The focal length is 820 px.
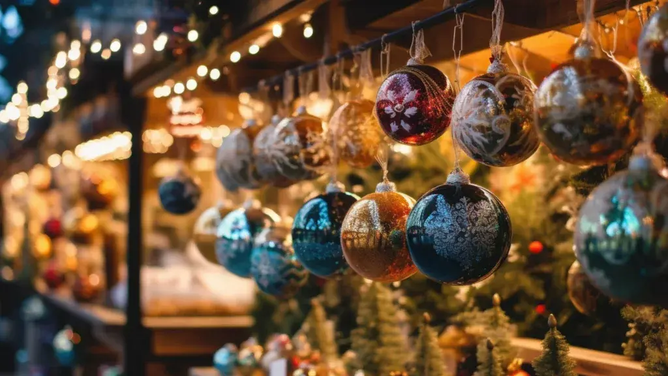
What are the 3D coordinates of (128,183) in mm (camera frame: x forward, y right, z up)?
(4293, -1074, 26)

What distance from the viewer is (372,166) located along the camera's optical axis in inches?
119

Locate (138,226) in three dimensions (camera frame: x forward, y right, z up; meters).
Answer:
(4.23, -1.01, -0.20)

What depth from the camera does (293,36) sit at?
2834 millimetres

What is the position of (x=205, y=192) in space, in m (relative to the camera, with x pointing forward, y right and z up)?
(6.14, -0.96, -0.04)

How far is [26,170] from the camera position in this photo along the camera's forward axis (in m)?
9.04

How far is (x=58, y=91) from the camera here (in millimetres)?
5480

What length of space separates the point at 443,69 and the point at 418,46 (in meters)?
1.10

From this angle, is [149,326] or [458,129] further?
[149,326]

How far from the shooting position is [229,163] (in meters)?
2.71

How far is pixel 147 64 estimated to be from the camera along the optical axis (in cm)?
372

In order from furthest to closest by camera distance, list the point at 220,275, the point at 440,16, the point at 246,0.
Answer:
the point at 220,275
the point at 246,0
the point at 440,16

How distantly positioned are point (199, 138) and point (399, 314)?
1826mm

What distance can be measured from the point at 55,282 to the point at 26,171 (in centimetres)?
271

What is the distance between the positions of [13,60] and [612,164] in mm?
8070

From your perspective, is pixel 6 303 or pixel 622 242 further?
pixel 6 303

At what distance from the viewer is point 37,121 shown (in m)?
6.89

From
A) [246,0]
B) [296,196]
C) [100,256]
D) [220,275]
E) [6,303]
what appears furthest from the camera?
[6,303]

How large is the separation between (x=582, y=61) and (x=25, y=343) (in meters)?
9.43

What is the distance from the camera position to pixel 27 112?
7.23m

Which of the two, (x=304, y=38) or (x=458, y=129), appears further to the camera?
(x=304, y=38)

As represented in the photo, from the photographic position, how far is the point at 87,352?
19.5 feet

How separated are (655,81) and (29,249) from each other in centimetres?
817
